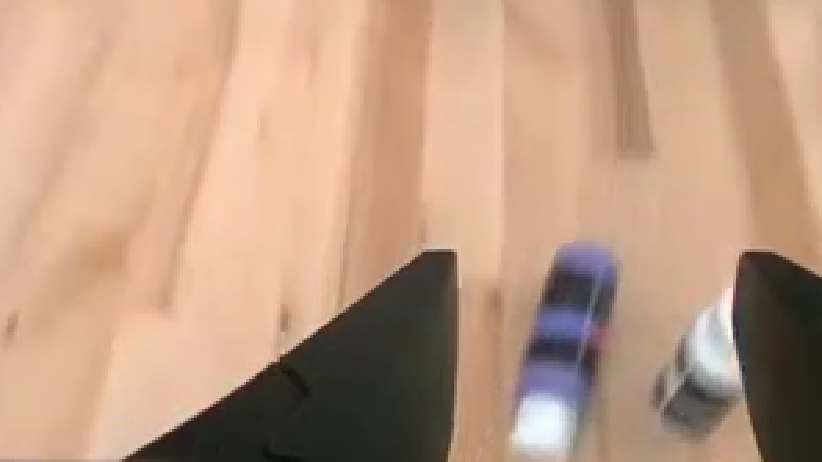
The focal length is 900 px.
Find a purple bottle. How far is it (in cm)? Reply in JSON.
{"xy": [565, 349], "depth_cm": 39.5}
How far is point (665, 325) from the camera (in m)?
0.446
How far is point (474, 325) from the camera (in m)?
0.431
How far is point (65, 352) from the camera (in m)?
0.394
